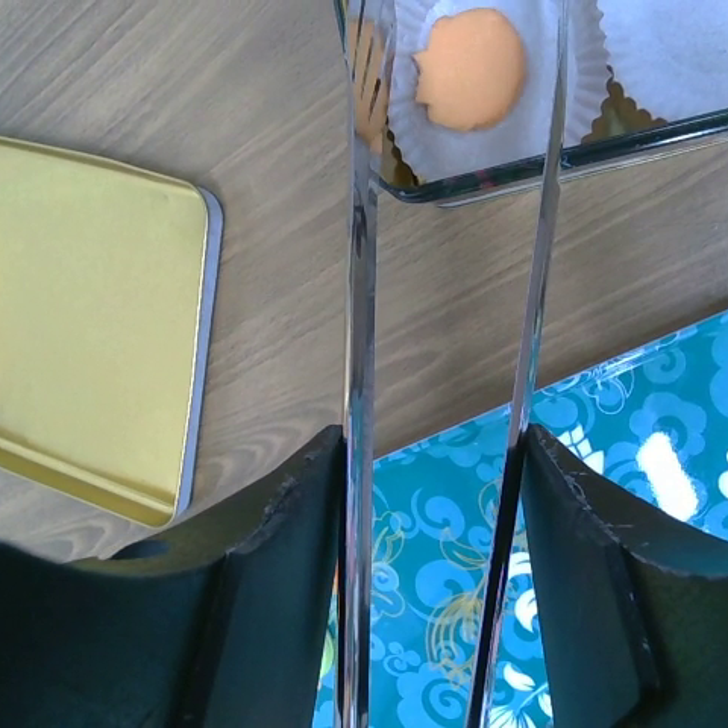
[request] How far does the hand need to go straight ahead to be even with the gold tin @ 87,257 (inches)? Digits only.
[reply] 6.0
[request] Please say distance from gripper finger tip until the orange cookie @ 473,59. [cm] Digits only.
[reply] 14.3
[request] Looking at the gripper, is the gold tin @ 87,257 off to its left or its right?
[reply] left
